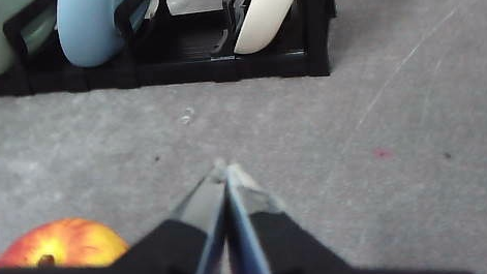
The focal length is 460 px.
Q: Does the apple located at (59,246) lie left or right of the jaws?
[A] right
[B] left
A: B
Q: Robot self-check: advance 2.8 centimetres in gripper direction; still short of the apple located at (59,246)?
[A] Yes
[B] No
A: A
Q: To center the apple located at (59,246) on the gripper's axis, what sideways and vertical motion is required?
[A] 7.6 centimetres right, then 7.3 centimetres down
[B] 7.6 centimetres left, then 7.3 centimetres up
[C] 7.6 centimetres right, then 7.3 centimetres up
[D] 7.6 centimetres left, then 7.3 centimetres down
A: D
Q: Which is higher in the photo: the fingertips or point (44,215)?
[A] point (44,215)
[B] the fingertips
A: B
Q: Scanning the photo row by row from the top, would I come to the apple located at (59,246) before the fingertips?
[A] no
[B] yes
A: A
